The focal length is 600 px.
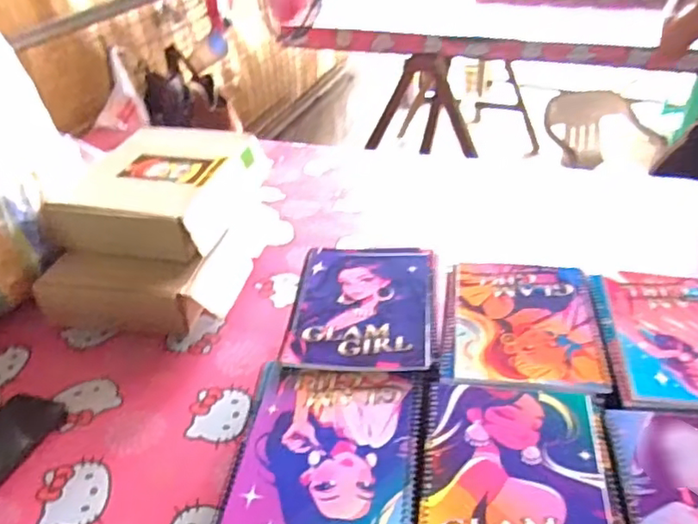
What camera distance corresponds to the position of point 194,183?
2.885 feet

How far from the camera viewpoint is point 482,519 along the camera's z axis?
1.523 ft

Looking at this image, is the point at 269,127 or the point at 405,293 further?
the point at 269,127

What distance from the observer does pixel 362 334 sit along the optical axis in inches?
24.98

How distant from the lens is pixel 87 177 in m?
0.892

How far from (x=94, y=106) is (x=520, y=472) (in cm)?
132.0

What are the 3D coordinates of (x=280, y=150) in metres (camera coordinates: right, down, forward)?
(-0.144, -0.234, 1.281)

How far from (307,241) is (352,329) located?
374 millimetres

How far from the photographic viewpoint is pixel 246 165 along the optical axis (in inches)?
38.01

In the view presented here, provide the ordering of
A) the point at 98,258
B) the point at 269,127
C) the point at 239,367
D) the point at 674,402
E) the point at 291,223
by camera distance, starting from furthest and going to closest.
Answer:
the point at 269,127 → the point at 291,223 → the point at 98,258 → the point at 239,367 → the point at 674,402

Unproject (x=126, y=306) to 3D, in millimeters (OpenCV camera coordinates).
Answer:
(-302, 61, 828)

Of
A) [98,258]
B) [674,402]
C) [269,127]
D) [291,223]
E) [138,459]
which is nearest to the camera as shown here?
[674,402]

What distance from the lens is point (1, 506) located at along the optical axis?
0.622 metres

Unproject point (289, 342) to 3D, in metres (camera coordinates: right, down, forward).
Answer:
(-0.062, 0.084, 0.629)

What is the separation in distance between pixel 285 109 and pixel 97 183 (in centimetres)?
153.1

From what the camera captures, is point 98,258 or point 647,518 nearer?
point 647,518

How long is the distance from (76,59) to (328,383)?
1.170m

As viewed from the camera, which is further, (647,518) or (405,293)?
(405,293)

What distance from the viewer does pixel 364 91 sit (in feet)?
9.433

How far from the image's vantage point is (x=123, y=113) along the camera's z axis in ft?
4.889

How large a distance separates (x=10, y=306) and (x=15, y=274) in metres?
0.043

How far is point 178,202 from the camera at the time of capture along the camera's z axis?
0.847 metres

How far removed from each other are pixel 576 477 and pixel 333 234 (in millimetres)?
608
